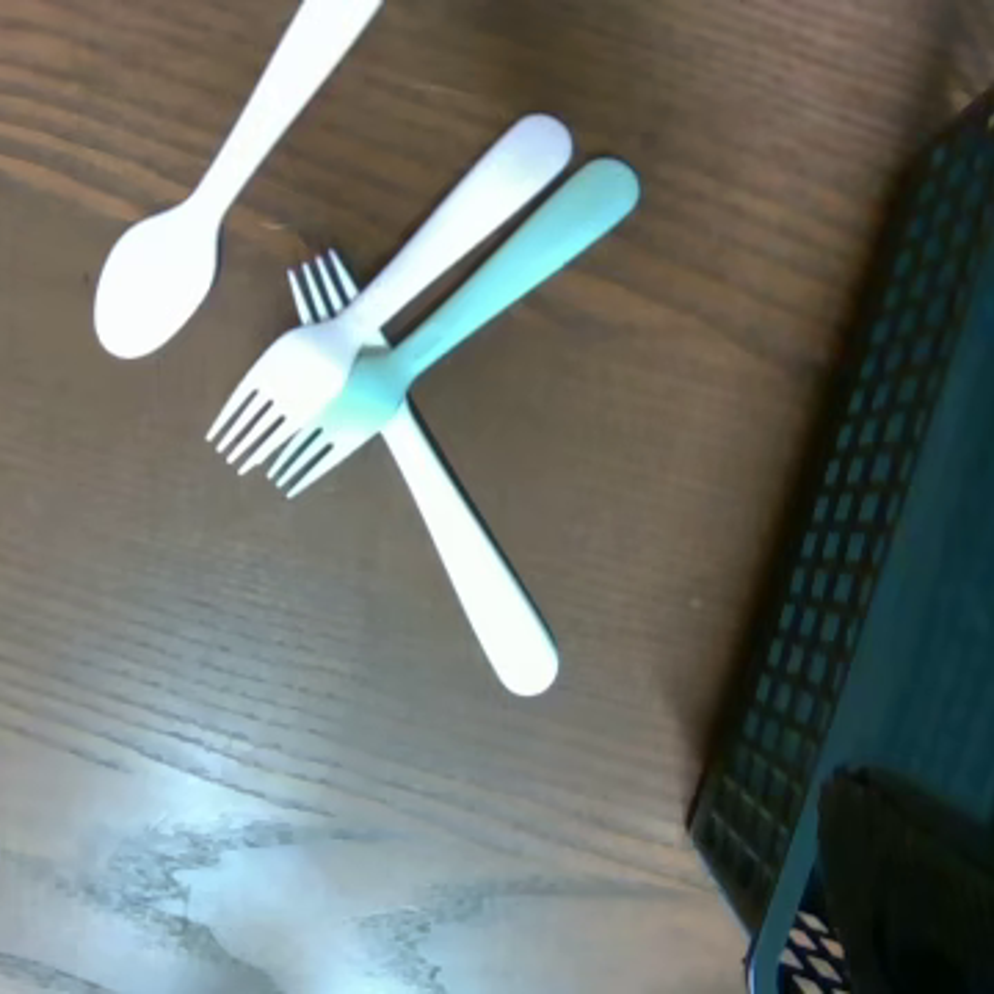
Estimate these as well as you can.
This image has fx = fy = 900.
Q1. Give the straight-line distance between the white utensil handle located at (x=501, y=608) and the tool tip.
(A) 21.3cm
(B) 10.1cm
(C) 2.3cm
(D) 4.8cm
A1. A

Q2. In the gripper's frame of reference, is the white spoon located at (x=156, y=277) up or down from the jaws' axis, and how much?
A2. Up by 0.8cm.

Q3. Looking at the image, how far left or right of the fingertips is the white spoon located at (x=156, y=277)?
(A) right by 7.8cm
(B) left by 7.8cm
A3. B

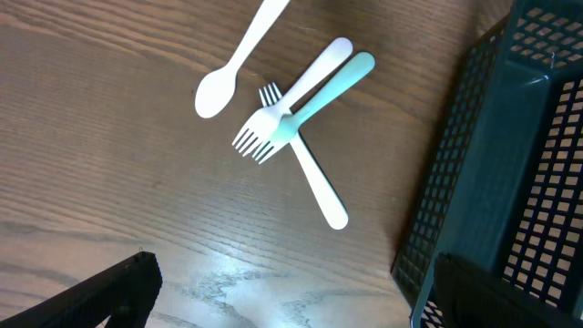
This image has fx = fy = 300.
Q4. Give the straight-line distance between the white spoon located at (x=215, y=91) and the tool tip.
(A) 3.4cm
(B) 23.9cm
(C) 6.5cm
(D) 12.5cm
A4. B

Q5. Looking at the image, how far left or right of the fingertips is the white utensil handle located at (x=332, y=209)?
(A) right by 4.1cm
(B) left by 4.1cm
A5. A

